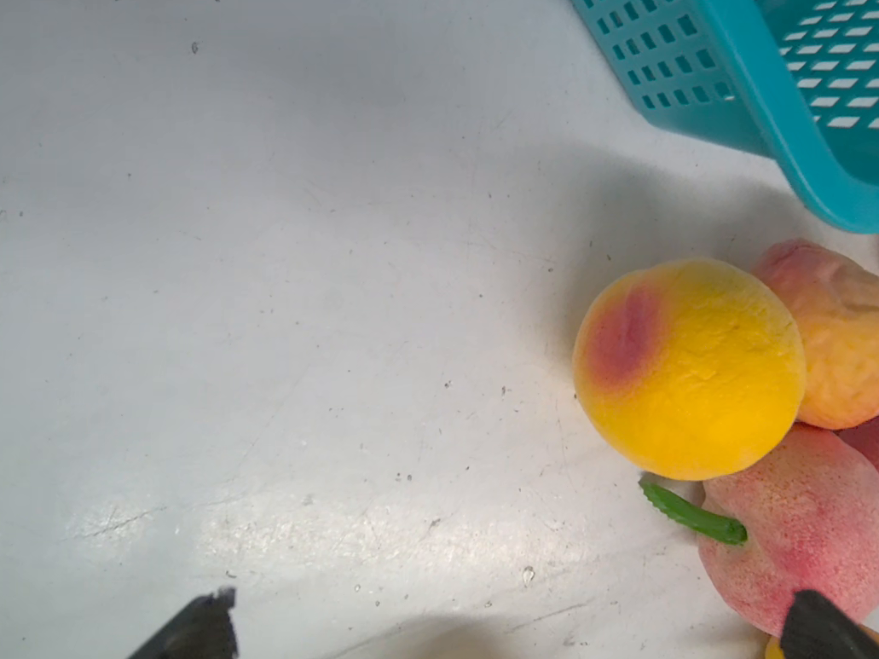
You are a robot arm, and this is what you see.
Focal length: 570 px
Operator: The teal basket at (844, 35) gets reached by a sideways scan starting at the image centre if the scan goes which way, left or right?
Robot: right
Operator: Seen from the wrist camera, if the arm fetches the pink peach at (810, 504) and brings it back to the gripper's starting point, is the trip out a move to the left?
Robot: no
